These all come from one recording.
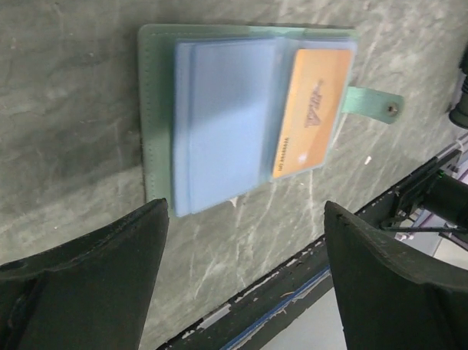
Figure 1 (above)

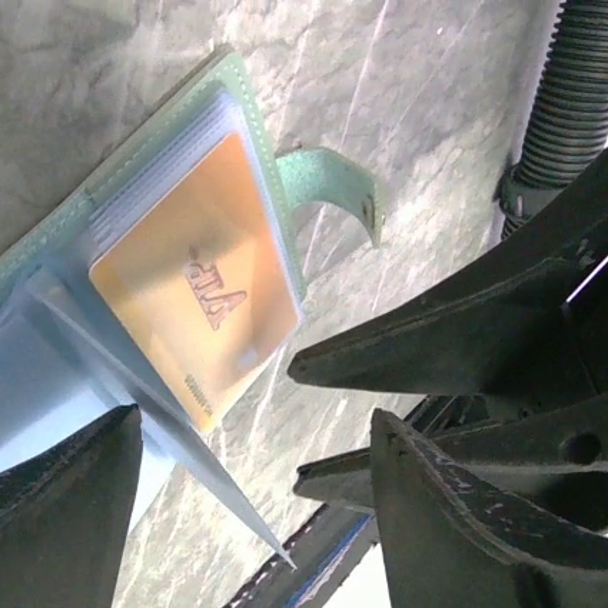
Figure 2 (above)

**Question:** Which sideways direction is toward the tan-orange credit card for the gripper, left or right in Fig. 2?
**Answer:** left

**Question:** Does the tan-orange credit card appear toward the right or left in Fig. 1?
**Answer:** right

